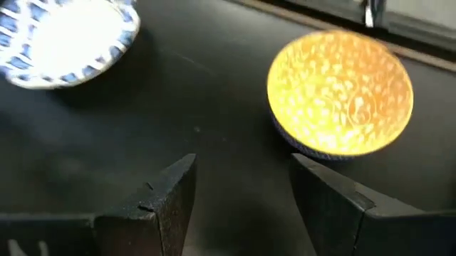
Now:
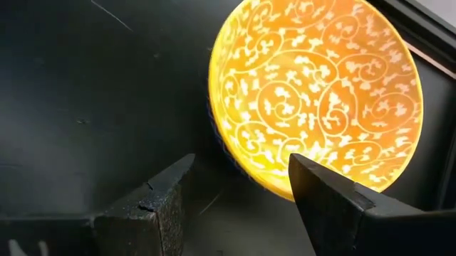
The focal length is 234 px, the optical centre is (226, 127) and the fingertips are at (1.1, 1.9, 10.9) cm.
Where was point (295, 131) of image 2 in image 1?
[331, 126]
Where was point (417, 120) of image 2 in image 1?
[410, 102]
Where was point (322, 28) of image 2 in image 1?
[339, 58]
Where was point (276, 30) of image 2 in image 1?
[308, 63]
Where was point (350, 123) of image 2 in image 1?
[372, 115]
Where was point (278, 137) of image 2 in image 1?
[319, 131]
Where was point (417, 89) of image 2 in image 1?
[407, 83]
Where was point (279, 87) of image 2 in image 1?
[317, 98]
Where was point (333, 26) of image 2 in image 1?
[346, 55]
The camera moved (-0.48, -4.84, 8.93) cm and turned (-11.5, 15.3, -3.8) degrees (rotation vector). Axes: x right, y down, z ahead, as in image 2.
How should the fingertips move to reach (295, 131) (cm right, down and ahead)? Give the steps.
Same point in image 1: (331, 126)
Lens distortion: small
Corrected for the turn = (331, 126) rotated by (11.5, -15.3, 3.8) degrees = (265, 85)
Shift in y = 85 − 131 = -46 px
Pixels from centre = 85 − 127 = -42 px
Depth = (focal length × move down − pixels from centre × move ahead) / shift = (234 × (-4.84) − (-42) × 8.93) / (-46) = (-1132.56 − (-375.06)) / (-46) = -757.5 / (-46) = 16.5 cm
Right of the camera = (x − centre x) × depth / focal length = (295 − 226) × 16.5 / 234 = 4.9 cm
Down from the camera = (y − centre y) × depth / focal length = (131 − 127) × 16.5 / 234 = 0.3 cm
Offset = (right, down, depth) − fingertips = (4.9, 0.3, 16.5) − (1.1, 1.9, 10.9) = (3.8, -1.6, 5.6) cm
Would closing now pinch that exact spot? no
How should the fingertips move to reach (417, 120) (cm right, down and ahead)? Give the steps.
Same point in image 1: (410, 102)
Lens distortion: small
Corrected for the turn = (410, 102) rotated by (11.5, -15.3, 3.8) degrees = (331, 69)
Shift in x = 331 − 417 = -86 px
Pixels from centre = 331 − 226 = 105 px
Depth = (focal length × move right − pixels from centre × move ahead) / shift = (234 × (-0.48) − 105 × 8.93) / (-86) = (-112.32 − 937.65) / (-86) = -1049.97 / (-86) = 12.2 cm
Right of the camera = (x − centre x) × depth / focal length = (417 − 226) × 12.2 / 234 = 10.0 cm
Down from the camera = (y − centre y) × depth / focal length = (120 − 127) × 12.2 / 234 = -0.4 cm
Offset = (right, down, depth) − fingertips = (10.0, -0.4, 12.2) − (1.1, 1.9, 10.9) = (8.9, -2.3, 1.3) cm
Would closing now pinch that exact spot? no
